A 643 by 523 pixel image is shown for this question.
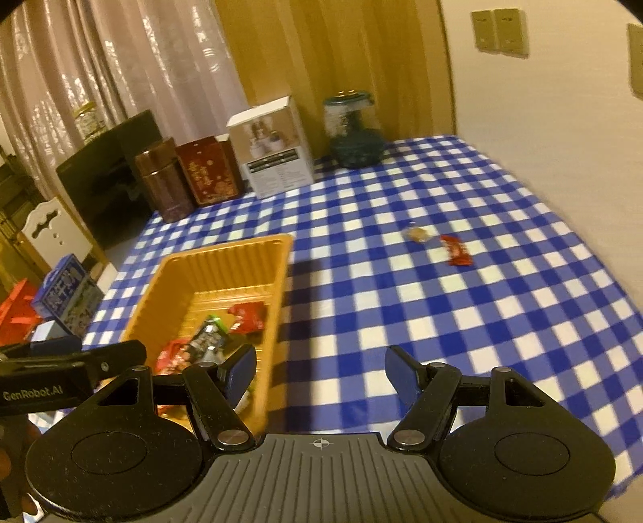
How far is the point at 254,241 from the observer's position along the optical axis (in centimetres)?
40.2

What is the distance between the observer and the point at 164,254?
1.845 ft

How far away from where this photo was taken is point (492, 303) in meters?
0.303

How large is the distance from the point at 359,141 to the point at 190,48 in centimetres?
122.5

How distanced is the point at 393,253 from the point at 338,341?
154mm

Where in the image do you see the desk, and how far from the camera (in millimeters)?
[502,322], 282 millimeters

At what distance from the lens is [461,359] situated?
26.8 cm

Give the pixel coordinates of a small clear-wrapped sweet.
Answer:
(418, 233)

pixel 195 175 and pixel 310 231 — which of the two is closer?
pixel 310 231

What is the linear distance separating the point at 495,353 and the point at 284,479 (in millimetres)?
285

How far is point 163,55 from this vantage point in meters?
1.046

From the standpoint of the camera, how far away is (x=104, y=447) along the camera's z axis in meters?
0.043

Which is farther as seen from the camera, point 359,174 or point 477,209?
point 359,174

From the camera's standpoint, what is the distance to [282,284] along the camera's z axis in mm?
327

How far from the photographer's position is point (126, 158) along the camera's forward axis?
27.76 inches

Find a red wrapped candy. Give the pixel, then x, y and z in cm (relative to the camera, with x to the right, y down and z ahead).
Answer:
(454, 250), at (17.5, -3.6, 36.4)

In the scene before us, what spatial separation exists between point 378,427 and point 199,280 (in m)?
0.331

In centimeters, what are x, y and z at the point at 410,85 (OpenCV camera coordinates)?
(21.7, -46.4, 59.2)

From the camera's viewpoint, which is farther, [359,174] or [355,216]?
[359,174]

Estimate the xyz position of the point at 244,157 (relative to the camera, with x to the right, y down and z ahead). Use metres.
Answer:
(-0.155, -0.247, 0.570)
